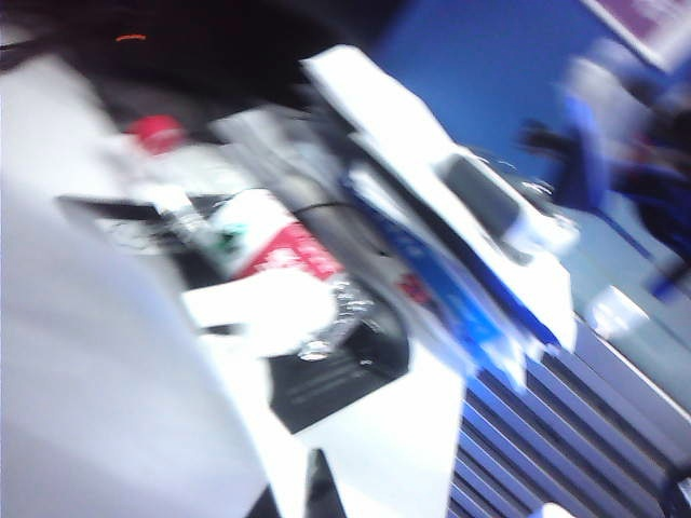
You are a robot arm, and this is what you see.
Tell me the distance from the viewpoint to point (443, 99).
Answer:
It's about 669 mm away.
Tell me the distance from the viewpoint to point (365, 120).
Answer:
It's about 478 mm away.
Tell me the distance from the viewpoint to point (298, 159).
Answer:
It's about 526 mm away.
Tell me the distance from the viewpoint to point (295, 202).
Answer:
It's about 504 mm away.
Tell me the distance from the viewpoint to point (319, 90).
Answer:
It's about 516 mm away.
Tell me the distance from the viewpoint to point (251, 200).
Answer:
It's about 354 mm away.
